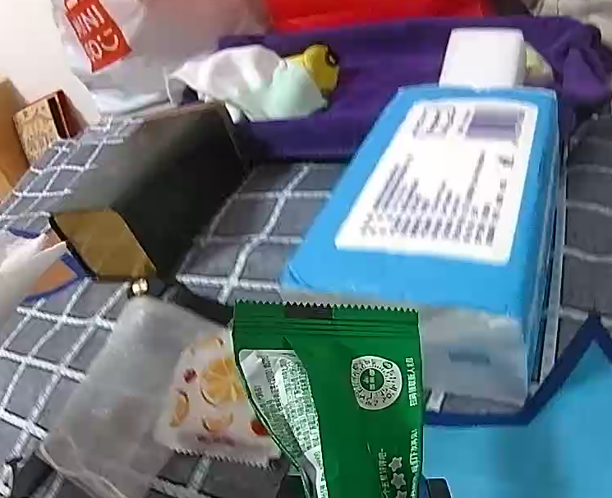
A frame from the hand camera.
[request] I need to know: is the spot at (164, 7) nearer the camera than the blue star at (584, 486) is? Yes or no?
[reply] No
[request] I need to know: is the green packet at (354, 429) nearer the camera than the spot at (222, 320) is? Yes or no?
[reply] Yes
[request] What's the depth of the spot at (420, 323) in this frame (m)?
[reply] Looks like 0.163 m.
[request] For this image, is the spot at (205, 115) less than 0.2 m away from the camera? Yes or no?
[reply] No
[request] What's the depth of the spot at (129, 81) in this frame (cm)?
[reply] 55.9 cm from the camera.
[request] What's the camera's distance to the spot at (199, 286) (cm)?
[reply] It's 28.8 cm away.
